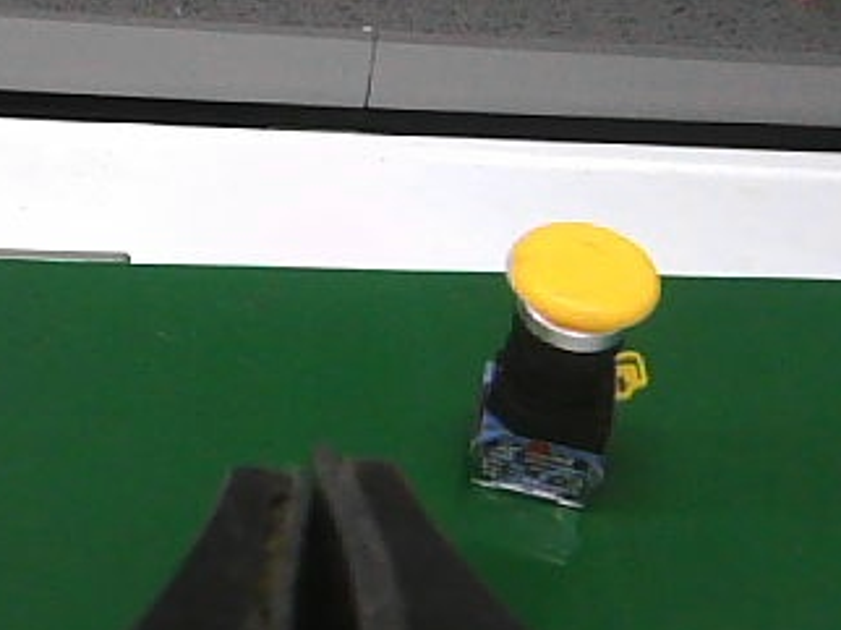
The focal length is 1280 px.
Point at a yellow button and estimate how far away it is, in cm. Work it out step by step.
Pixel: (588, 278)
Endpoints: (510, 278), (659, 278)
Apparent size = 659 - 510 = 149 px
Actual size ≈ 3.8 cm
Distance = focal length * actual size / apparent size = 1280 * 3.8 / 149 = 32.6 cm
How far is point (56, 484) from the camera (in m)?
0.351
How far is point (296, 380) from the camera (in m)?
0.389
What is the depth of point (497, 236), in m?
0.560
